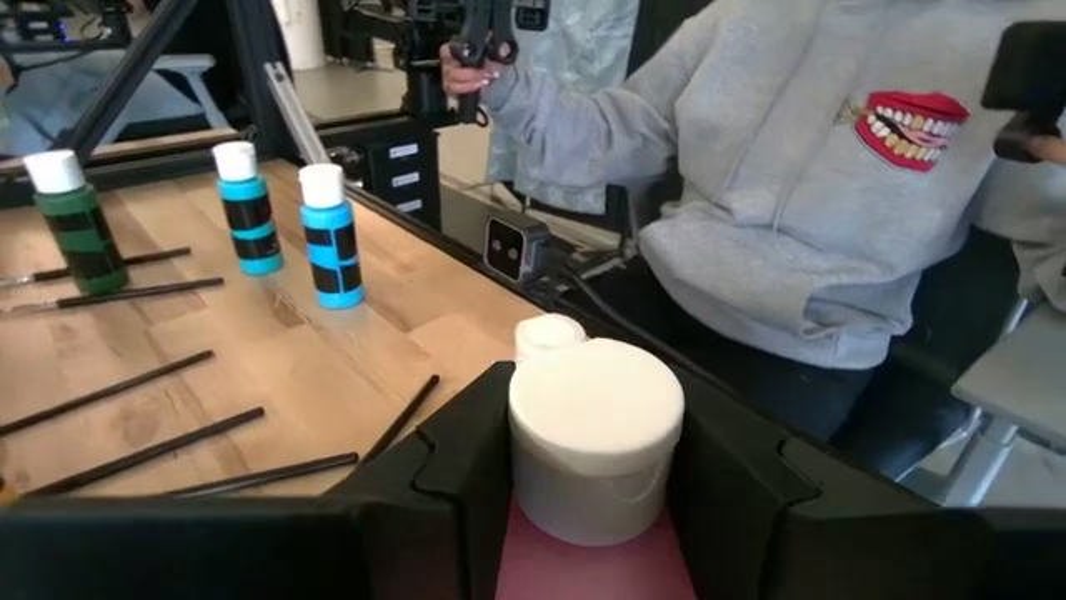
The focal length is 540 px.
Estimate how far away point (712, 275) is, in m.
0.645
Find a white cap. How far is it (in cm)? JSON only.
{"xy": [54, 167], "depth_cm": 35.6}
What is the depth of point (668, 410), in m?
0.080
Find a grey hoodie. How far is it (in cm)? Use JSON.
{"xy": [805, 99], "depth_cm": 56.2}
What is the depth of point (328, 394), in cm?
31.9
